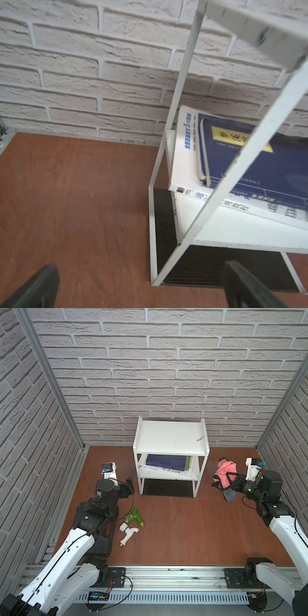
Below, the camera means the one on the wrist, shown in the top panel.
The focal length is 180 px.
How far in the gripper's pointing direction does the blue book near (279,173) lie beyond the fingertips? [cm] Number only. 15
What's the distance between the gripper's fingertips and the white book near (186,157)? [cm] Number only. 19
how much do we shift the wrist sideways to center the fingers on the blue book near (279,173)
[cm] 18 to the right
